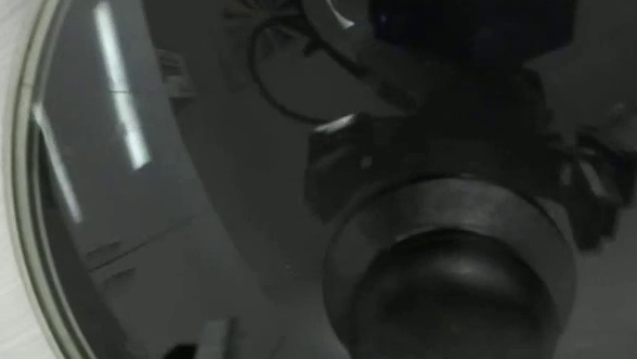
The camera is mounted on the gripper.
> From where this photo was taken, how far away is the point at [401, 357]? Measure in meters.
0.173 m, roughly.
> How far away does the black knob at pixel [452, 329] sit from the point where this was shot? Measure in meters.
It's roughly 0.168 m from the lens.
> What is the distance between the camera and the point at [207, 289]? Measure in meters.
Somewhere near 0.335 m.
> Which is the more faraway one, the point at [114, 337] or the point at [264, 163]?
It's the point at [264, 163].
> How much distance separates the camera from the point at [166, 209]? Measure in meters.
About 0.321 m from the camera.
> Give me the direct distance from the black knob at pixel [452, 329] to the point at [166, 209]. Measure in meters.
Roughly 0.178 m in a straight line.
